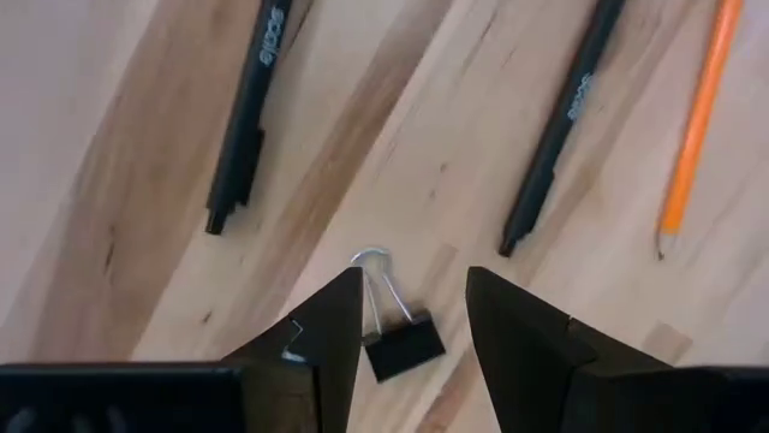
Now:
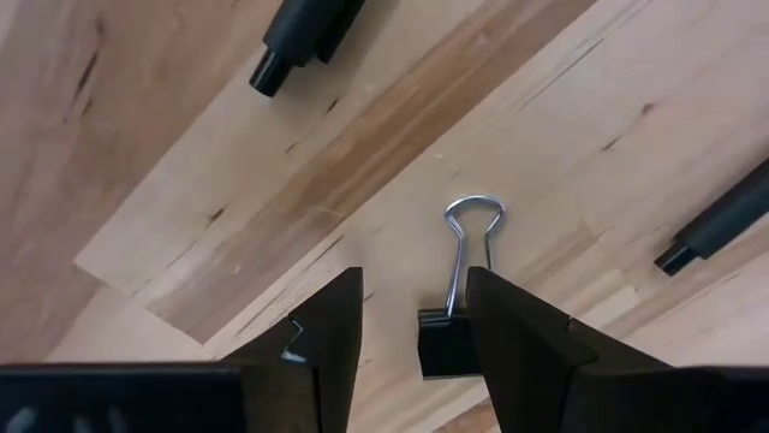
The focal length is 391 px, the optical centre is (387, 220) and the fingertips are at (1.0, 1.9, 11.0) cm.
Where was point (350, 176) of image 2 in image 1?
[283, 264]
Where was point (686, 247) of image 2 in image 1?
[509, 236]
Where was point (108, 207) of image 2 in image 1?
[137, 334]
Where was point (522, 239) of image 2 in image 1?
[408, 268]
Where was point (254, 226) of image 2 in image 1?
[233, 317]
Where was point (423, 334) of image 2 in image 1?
[367, 353]
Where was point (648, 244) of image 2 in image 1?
[490, 241]
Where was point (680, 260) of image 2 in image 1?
[510, 246]
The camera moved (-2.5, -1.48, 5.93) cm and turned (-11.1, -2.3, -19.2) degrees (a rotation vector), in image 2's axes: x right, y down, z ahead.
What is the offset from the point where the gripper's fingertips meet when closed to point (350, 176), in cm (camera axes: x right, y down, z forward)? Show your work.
Same point in image 1: (283, 264)
Lens distortion: small
With the camera's turn undone = (283, 264) rotated by (11.1, 2.3, 19.2) degrees = (303, 155)
Disparity in x = 303 - 350 = -47 px
Pixels from centre = 303 - 387 = -84 px
Depth = (focal length * move right - pixels from centre * move ahead) / disparity = (391 * (-2.5) - (-84) * 5.93) / (-47) = (-977.5 - (-498.12)) / (-47) = -479.38 / (-47) = 10.2 cm
Right of the camera = (x - centre x) * depth / focal length = (350 - 387) * 10.2 / 391 = -1.0 cm
Down from the camera = (y - centre y) * depth / focal length = (176 - 220) * 10.2 / 391 = -1.1 cm
Offset = (right, down, depth) - fingertips = (-1.0, -1.1, 10.2) - (1.0, 1.9, 11.0) = (-2.0, -3.0, -0.8) cm
Between the fingers? no
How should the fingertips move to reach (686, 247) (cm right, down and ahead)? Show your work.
Same point in image 1: (509, 236)
Lens distortion: small
With the camera's turn undone = (509, 236) rotated by (11.1, 2.3, 19.2) degrees = (527, 204)
Disparity in x = 527 - 686 = -159 px
Pixels from centre = 527 - 387 = 140 px
Depth = (focal length * move right - pixels from centre * move ahead) / disparity = (391 * (-2.5) - 140 * 5.93) / (-159) = (-977.5 - 830.2) / (-159) = -1807.7 / (-159) = 11.4 cm
Right of the camera ≈ 8.9 cm
Down from the camera ≈ 0.8 cm
Offset = (right, down, depth) - fingertips = (8.9, 0.8, 11.4) - (1.0, 1.9, 11.0) = (7.9, -1.1, 0.4) cm
Between the fingers? no
